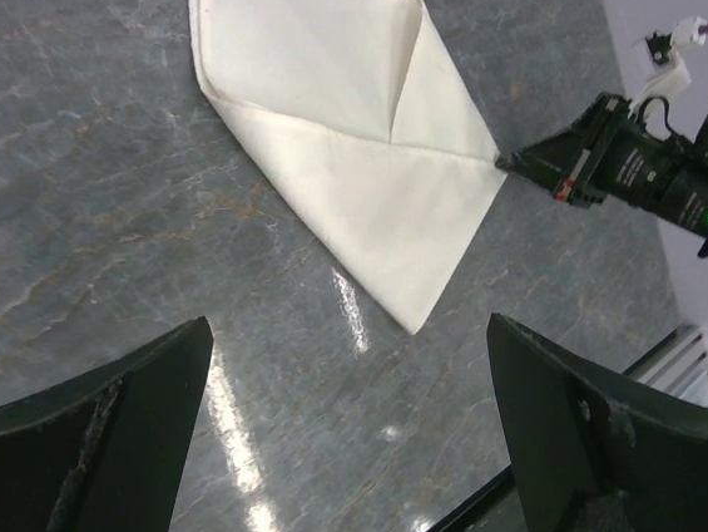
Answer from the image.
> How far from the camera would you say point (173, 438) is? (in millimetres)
118 millimetres
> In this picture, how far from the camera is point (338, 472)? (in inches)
14.8 inches
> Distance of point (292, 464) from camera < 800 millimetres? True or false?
true
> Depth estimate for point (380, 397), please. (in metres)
0.404 metres
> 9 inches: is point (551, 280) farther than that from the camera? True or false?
true
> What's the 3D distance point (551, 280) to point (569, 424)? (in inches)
19.6 inches
